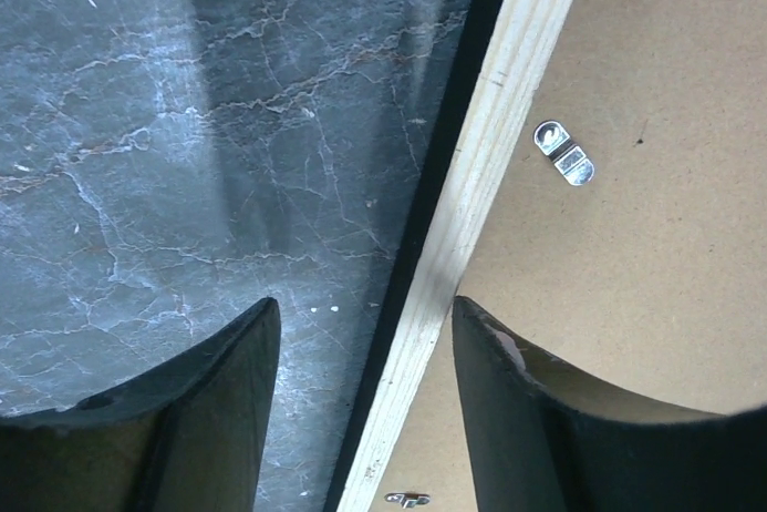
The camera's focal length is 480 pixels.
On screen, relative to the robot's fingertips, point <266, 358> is lower.
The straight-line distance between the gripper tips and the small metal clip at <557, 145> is 2.9 inches.
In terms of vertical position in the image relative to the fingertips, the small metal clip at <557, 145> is further up.
